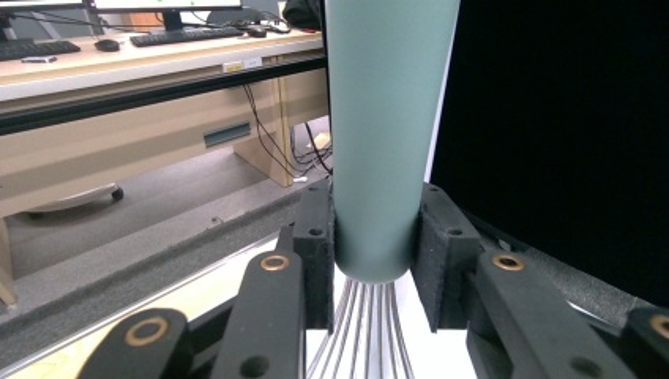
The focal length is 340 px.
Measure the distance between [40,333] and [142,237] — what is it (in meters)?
0.473

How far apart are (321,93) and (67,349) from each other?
148.8 cm

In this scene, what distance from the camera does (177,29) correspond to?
5.033 ft

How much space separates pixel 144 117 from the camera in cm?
124.4

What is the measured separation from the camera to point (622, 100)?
0.527 meters

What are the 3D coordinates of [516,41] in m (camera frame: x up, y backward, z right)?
(0.259, -0.594, 0.318)

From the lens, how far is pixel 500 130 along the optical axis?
2.201 ft

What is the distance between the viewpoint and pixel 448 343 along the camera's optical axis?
0.387 m

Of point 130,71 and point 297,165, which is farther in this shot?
point 297,165

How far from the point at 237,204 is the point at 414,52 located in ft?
5.553

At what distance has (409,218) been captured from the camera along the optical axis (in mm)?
93

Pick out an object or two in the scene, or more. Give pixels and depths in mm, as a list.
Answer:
- handle (387, 119): 77 mm

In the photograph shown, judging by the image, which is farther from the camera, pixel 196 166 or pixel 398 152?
pixel 196 166

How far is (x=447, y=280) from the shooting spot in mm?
82

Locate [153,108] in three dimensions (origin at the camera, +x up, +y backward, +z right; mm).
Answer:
(300, -1251, -664)

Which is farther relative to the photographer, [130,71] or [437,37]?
[130,71]

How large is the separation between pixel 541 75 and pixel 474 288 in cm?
64.7

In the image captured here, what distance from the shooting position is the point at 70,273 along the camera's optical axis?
51.79 inches
